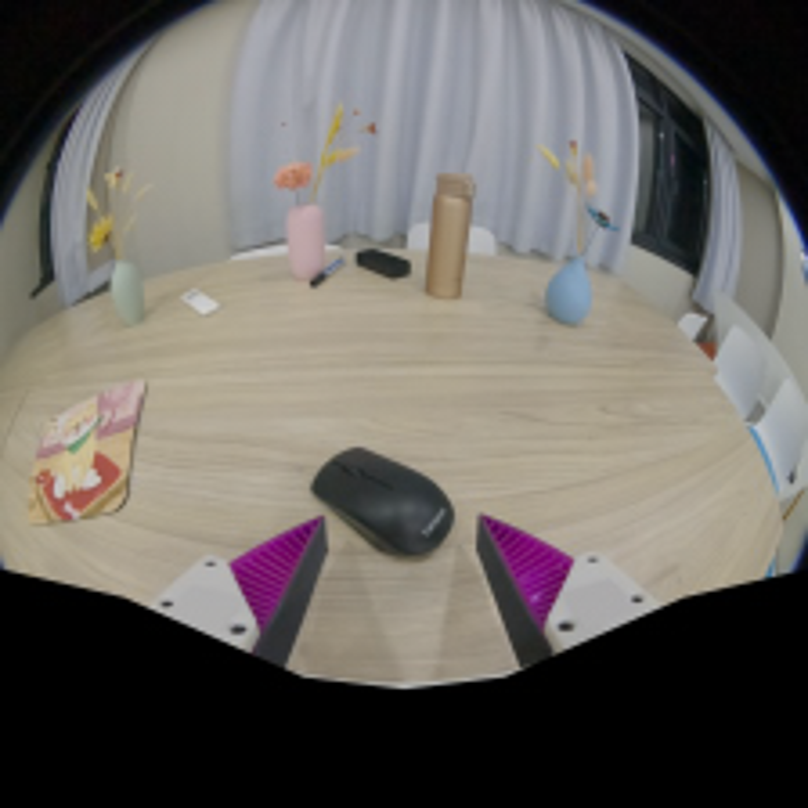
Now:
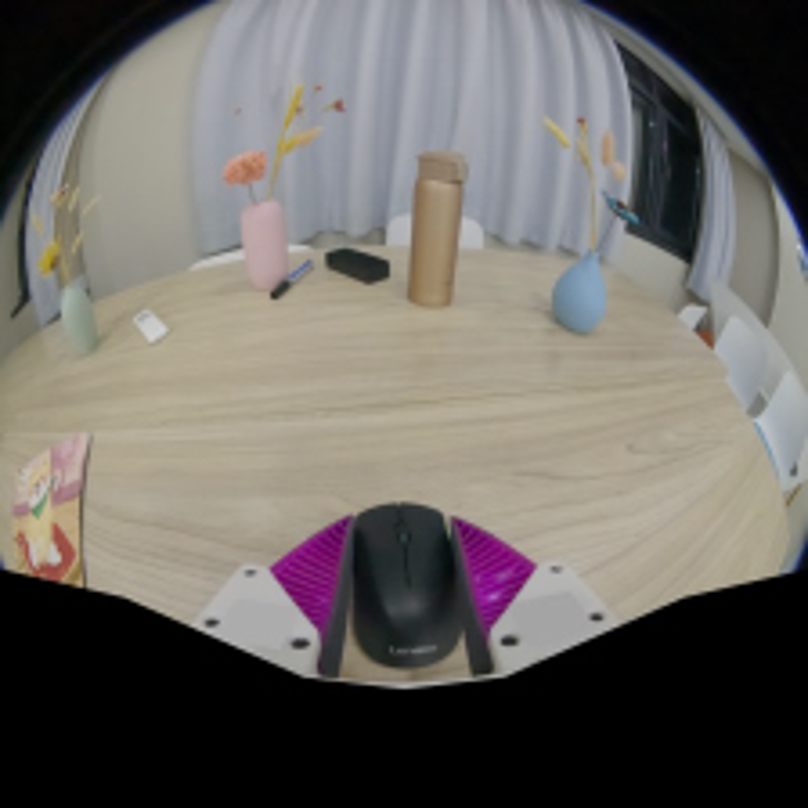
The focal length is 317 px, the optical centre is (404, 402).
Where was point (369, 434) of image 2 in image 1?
[393, 381]
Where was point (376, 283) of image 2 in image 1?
[399, 279]
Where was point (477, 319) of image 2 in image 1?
[481, 310]
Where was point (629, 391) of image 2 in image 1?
[608, 370]
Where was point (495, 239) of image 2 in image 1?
[507, 248]
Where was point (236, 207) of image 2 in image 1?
[269, 207]
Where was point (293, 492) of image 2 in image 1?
[335, 414]
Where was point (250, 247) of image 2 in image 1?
[293, 242]
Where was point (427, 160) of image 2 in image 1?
[443, 180]
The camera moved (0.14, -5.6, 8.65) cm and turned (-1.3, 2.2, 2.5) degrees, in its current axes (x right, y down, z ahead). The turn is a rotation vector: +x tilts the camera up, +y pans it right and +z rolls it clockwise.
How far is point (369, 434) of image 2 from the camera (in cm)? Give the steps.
In image 1: (393, 381)
Lens distortion: small
Corrected for the turn = (393, 381) rotated by (1.3, -2.2, -2.5) degrees = (380, 374)
Shift in y = 374 − 434 = -60 px
Pixels from centre = 374 − 402 = -28 px
Depth = (focal length × move down − pixels from centre × move ahead) / shift = (317 × (-5.6) − (-28) × 8.65) / (-60) = (-1775.2 − (-242.2)) / (-60) = -1533 / (-60) = 25.6 cm
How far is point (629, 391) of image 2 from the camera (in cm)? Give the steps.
In image 1: (608, 370)
Lens distortion: too large to triangulate
Depth by eye ≈ 32.9 cm
